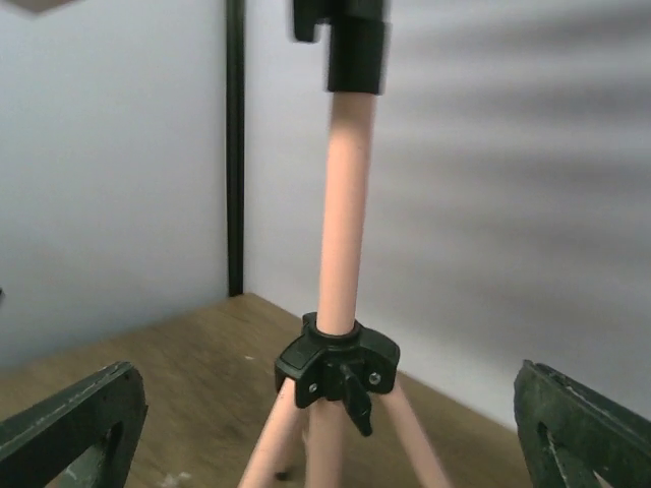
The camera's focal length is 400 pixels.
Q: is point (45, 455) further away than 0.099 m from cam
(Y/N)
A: N.
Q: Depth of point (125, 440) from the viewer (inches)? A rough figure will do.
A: Approx. 3 in.
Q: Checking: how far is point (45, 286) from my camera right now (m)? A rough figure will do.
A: Approx. 0.67 m.
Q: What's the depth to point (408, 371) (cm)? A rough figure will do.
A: Approx. 65 cm.
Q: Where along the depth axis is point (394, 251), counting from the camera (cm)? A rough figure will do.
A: Approx. 63 cm.
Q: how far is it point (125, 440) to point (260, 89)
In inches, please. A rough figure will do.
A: Approx. 31 in.
